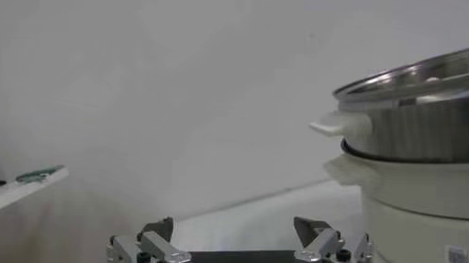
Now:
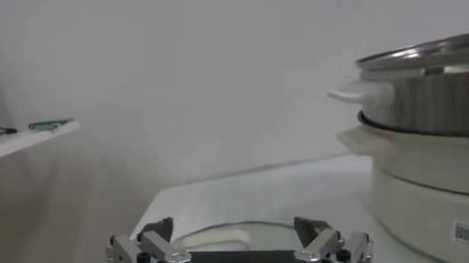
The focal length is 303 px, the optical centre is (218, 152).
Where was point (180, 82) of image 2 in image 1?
[167, 121]
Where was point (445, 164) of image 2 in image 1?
[430, 190]
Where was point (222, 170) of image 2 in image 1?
[216, 204]
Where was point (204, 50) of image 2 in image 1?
[188, 88]
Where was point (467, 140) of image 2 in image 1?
[446, 167]
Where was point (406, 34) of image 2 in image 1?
[380, 57]
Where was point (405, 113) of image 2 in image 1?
[384, 142]
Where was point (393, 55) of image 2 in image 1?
[368, 82]
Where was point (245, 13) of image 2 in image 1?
[225, 50]
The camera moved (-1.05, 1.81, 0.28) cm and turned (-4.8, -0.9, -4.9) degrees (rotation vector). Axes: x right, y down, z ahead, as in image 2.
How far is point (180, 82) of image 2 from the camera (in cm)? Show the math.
Same point in image 1: (167, 121)
Lens distortion: small
Corrected for the turn = (167, 121) rotated by (4.8, 0.9, 4.9) degrees = (175, 91)
Parallax in y = 91 - 82 = 9 px, too small to triangulate
Depth ≈ 68.0 cm
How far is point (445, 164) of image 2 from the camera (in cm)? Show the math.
Same point in image 1: (430, 190)
Lens distortion: small
Corrected for the turn = (430, 190) rotated by (4.8, 0.9, 4.9) degrees = (432, 183)
Parallax in y = 183 - 164 = 19 px
Pixels from centre = 183 - 152 = 31 px
Depth = (focal length · move down - pixels from centre · move ahead) / parallax = (303 · 1.81 - 31 · 0.28) / 19 = (548.43 - 8.68) / 19 = 539.75 / 19 = 28.4 cm
